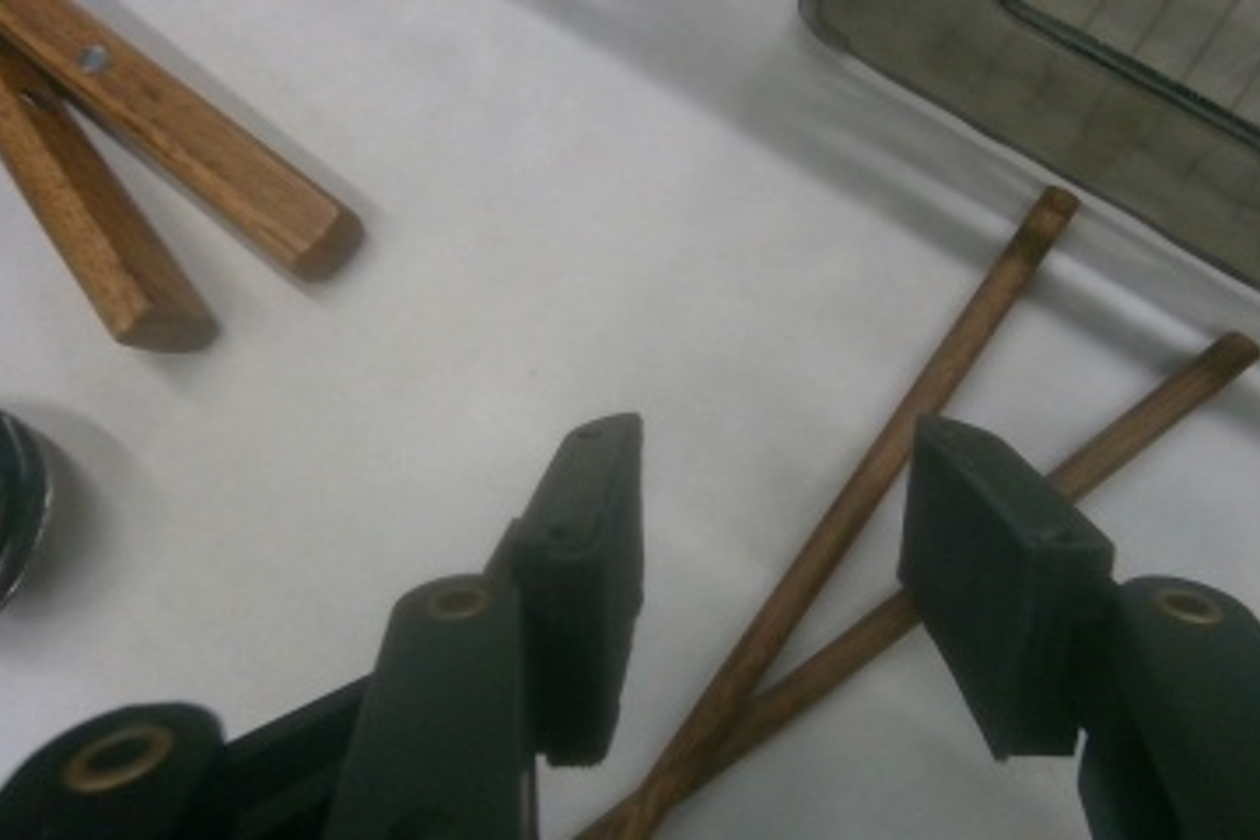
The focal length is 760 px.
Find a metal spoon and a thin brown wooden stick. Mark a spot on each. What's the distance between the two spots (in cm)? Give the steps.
Metal spoon: pixel (8, 484), depth ≈ 12.8 cm
Thin brown wooden stick: pixel (729, 691), depth ≈ 12.4 cm
Difference in the image plane ≈ 12.7 cm
Depth difference = 12.8 - 12.4 = 0.4 cm
Distance = sqrt(difference in the image plane^2 + depth difference^2) = sqrt(12.7^2 + 0.4^2) = 12.7 cm
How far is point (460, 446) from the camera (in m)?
0.14
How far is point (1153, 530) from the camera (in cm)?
12.9
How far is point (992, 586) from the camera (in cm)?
7.4
